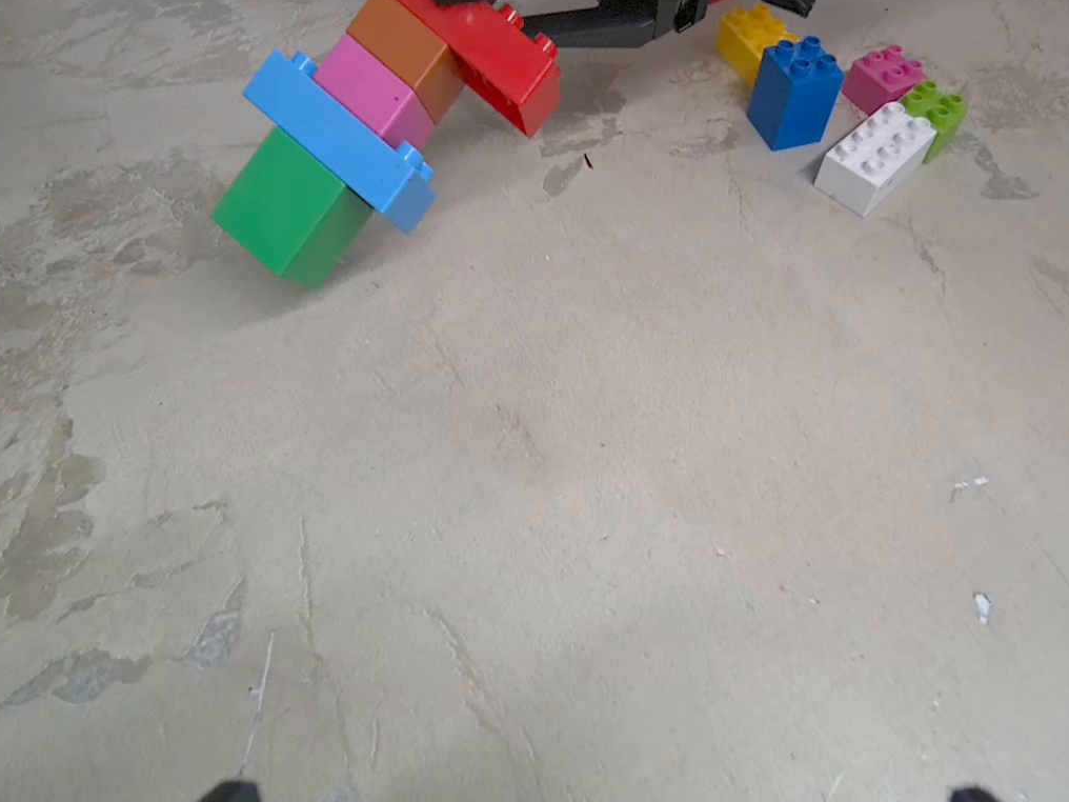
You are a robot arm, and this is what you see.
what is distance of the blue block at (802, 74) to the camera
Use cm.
Looks like 35.4 cm.
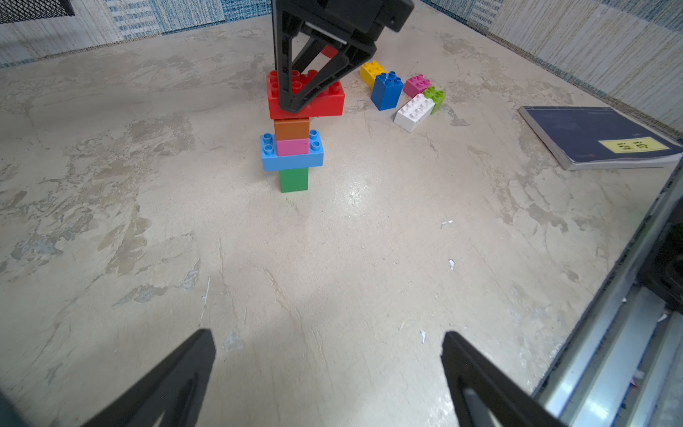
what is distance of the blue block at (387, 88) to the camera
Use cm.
Looks like 35.4 cm.
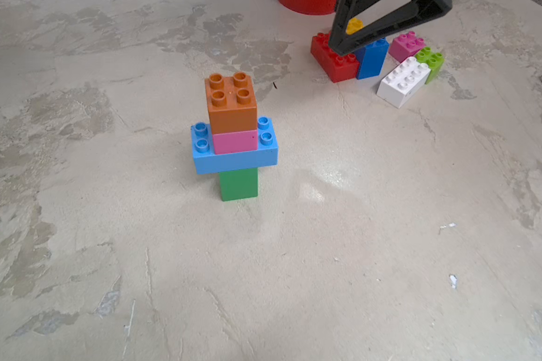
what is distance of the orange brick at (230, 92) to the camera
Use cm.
Looks like 20.0 cm.
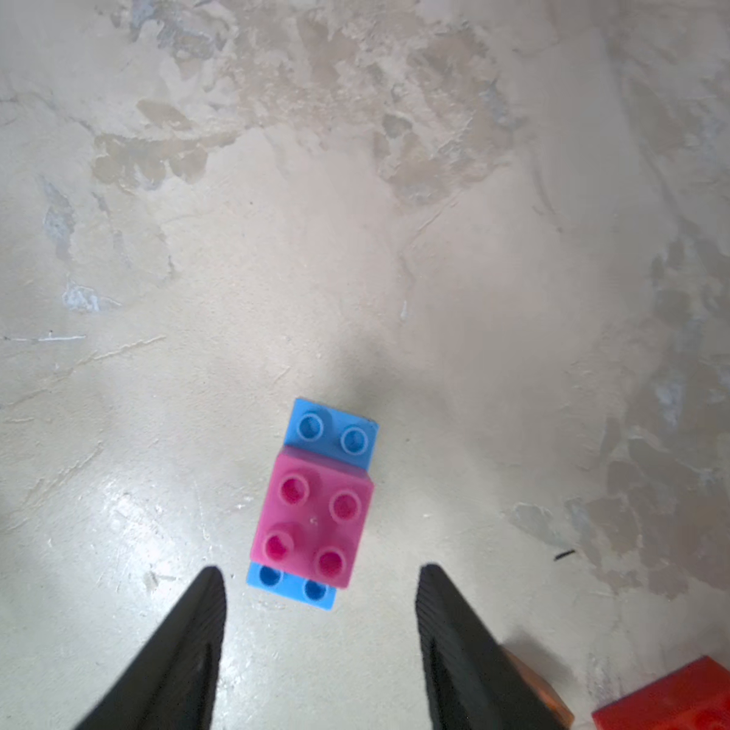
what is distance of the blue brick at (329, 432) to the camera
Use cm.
Looks like 14.6 cm.
